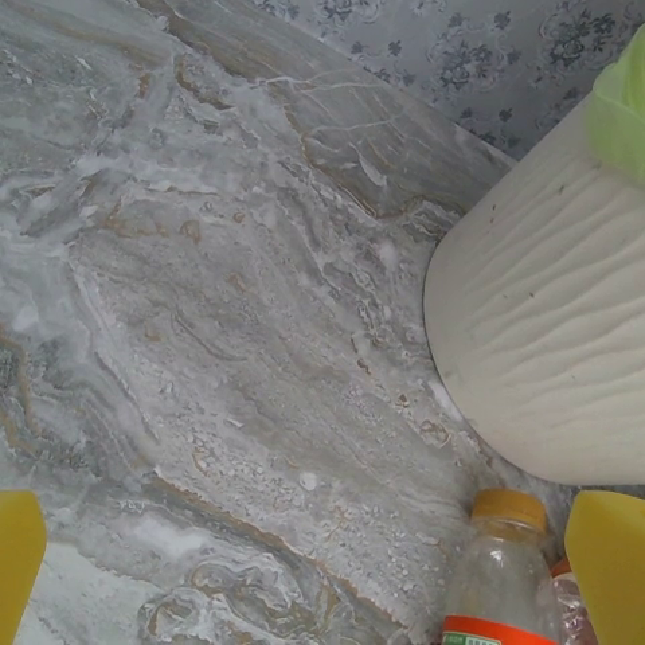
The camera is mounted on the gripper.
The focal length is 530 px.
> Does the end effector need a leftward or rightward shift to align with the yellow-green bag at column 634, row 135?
Right
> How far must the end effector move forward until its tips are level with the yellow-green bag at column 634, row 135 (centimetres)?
14.6 centimetres
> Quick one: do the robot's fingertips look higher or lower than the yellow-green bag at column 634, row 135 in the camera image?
Lower
